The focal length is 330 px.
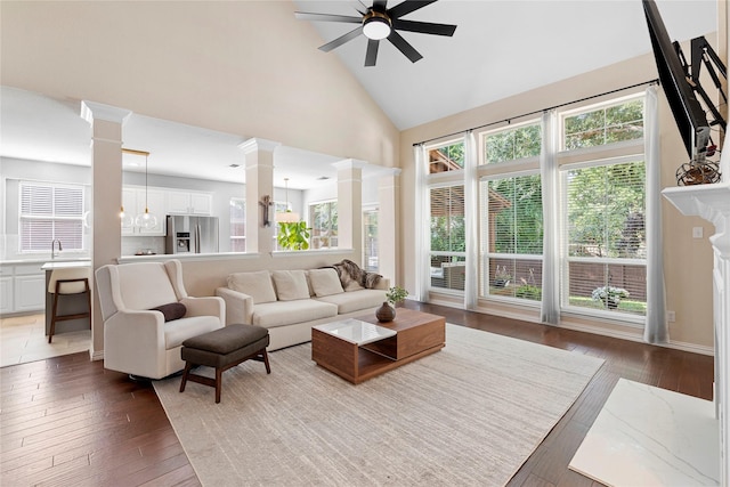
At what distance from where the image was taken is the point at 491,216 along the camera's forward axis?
5430 millimetres

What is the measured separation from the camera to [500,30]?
433 centimetres

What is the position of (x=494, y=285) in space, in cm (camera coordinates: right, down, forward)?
(215, 70, 541)

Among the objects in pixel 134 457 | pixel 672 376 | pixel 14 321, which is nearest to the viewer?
pixel 134 457

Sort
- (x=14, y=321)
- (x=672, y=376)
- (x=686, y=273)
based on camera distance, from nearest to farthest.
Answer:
(x=672, y=376) < (x=686, y=273) < (x=14, y=321)

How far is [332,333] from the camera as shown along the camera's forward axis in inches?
120

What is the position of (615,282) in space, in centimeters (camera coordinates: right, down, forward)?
(324, 50, 421)

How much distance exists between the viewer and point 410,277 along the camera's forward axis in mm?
6645

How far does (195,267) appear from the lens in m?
4.11

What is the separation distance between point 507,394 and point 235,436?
2.06 metres

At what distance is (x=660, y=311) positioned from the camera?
3.73 m

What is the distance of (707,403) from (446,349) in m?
2.05

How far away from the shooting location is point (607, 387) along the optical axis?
2764 millimetres

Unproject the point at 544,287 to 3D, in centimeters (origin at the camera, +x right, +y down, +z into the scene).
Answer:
(254, 63, 460)

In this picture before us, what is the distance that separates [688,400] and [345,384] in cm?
267

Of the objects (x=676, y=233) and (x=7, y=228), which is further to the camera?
(x=7, y=228)

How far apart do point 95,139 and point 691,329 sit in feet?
22.3

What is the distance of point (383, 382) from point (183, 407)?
1.58m

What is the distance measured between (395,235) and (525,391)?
14.3 ft

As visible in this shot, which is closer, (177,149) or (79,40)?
(79,40)

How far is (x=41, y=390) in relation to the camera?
2.72 meters

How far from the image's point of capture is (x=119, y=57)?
3.50m
